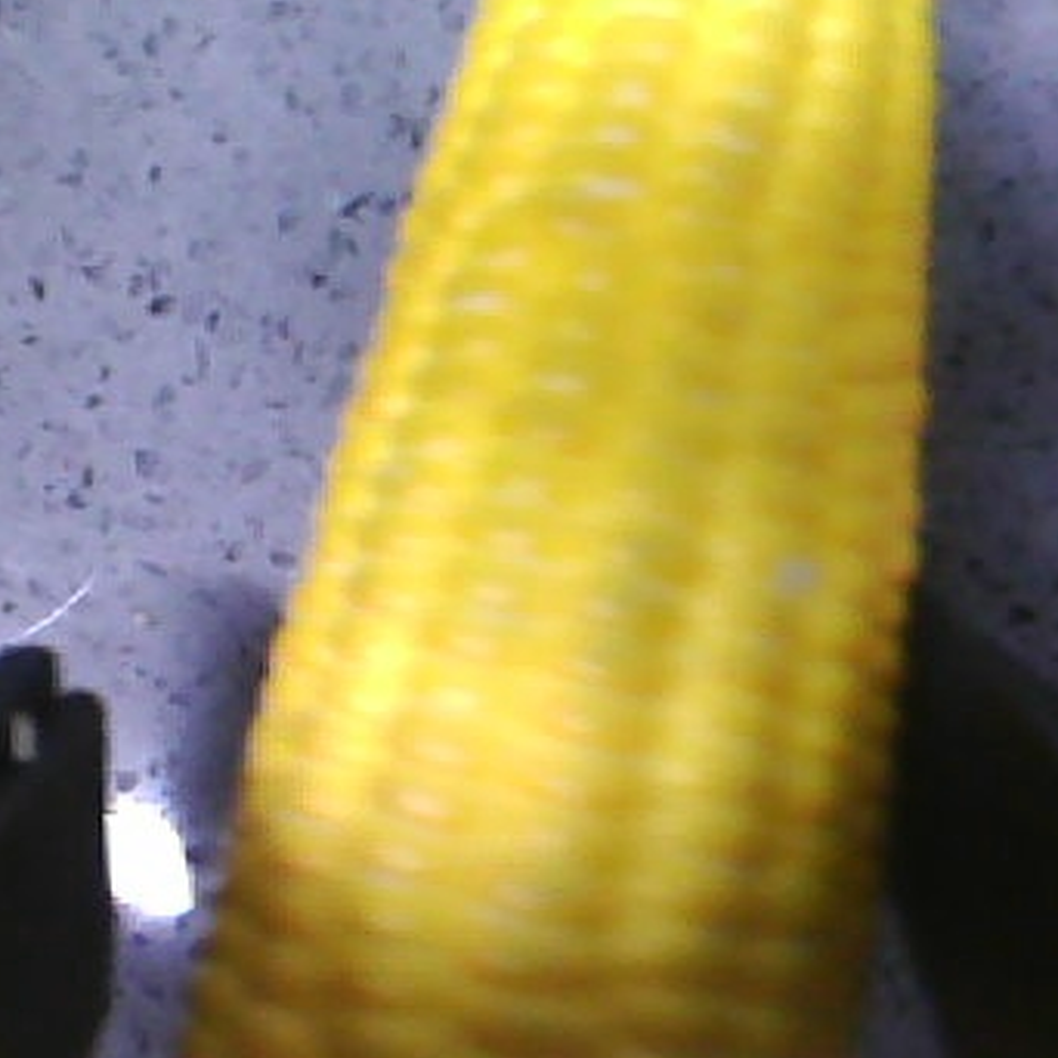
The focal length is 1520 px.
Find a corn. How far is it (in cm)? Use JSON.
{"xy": [570, 765], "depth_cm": 9.3}
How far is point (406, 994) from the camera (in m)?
0.092
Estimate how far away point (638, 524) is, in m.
0.098
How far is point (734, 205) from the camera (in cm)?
10.6
